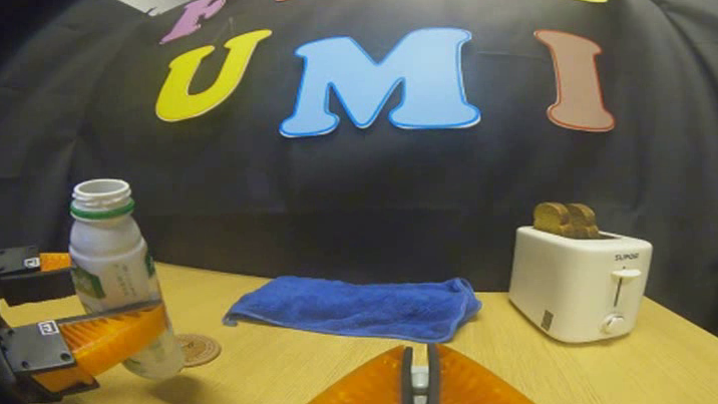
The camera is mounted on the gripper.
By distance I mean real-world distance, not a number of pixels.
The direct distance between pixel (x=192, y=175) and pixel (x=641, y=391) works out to 896mm.
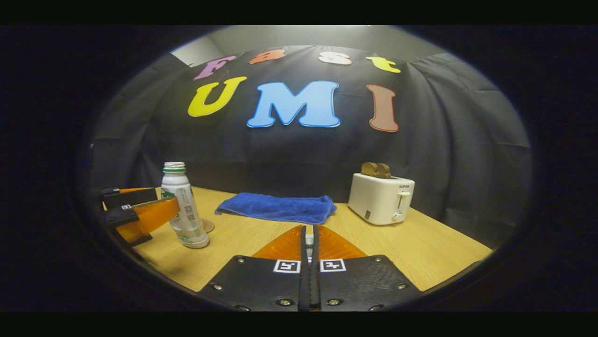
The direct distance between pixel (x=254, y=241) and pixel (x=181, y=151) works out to 661mm.
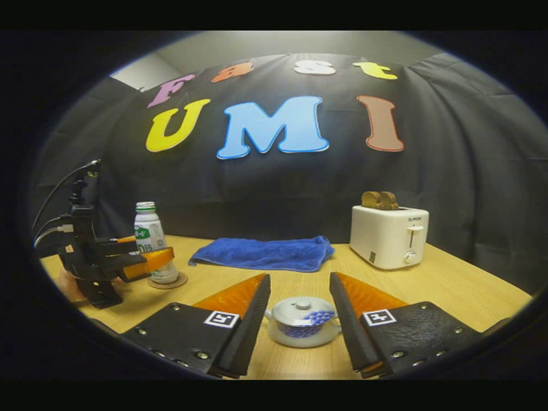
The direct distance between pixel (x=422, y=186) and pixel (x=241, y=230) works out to 664mm.
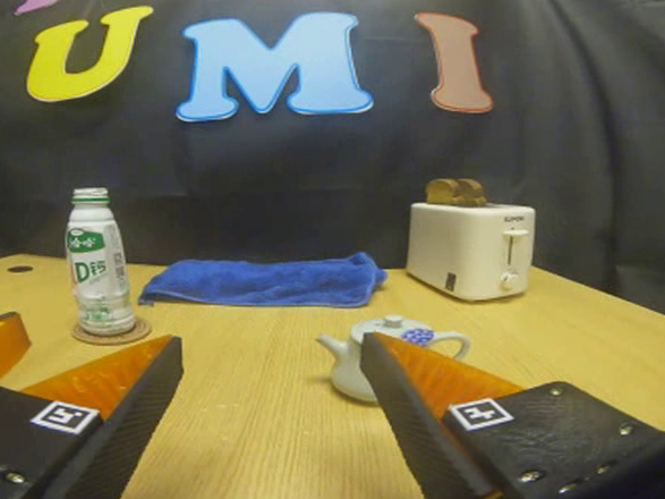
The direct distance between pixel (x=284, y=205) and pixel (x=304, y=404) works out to 464mm.
